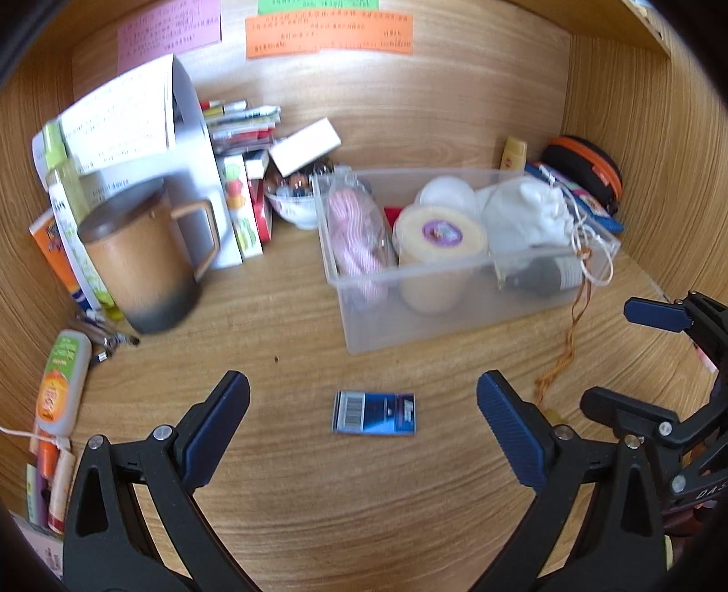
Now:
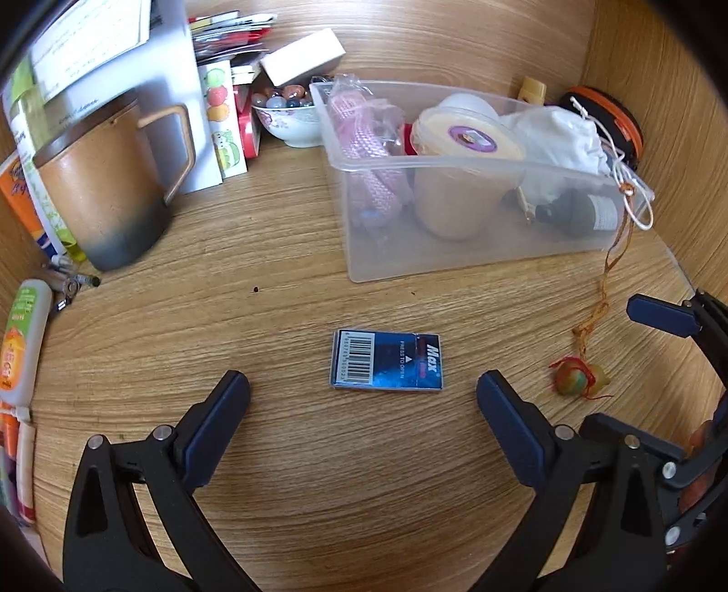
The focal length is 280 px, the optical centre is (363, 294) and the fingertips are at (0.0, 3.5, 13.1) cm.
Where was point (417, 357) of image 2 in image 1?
[397, 412]
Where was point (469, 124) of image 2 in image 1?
[441, 217]
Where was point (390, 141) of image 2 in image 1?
[376, 244]
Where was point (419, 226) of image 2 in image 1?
[404, 305]
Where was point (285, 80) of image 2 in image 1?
[291, 171]
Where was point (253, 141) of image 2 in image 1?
[266, 226]
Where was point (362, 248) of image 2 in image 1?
[357, 326]
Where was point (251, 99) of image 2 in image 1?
[263, 187]
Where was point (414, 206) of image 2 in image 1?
[399, 289]
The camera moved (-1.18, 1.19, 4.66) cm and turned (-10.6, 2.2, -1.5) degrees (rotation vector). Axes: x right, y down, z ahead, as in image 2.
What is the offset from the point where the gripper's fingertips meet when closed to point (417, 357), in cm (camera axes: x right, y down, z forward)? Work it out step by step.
Same point in image 1: (397, 412)
Lens distortion: small
Corrected for the turn = (397, 412) rotated by (10.6, -2.2, 1.5) degrees = (382, 355)
Disparity in x = 382 - 417 = -35 px
Pixels from centre = 382 - 363 = 19 px
Depth = (focal length × move right - pixels from centre × move ahead) / disparity = (280 × (-1.18) - 19 × 4.66) / (-35) = (-330.4 - 88.54) / (-35) = -418.94 / (-35) = 12.0 cm
Right of the camera ≈ 2.4 cm
Down from the camera ≈ 2.8 cm
From the fingertips = (right, down, depth) - fingertips = (2.4, 2.8, 12.0) - (0.0, 3.5, 13.1) = (2.4, -0.7, -1.1) cm
Would the fingertips close on that exact spot? maybe
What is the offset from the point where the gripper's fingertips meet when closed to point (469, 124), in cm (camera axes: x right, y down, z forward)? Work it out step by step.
Same point in image 1: (441, 217)
Lens distortion: too large to triangulate
Depth ≈ 13.7 cm
Right of the camera ≈ 6.4 cm
Down from the camera ≈ -10.2 cm
From the fingertips = (right, down, depth) - fingertips = (6.4, -10.2, 13.7) - (0.0, 3.5, 13.1) = (6.4, -13.7, 0.6) cm
Would the fingertips close on that exact spot? no
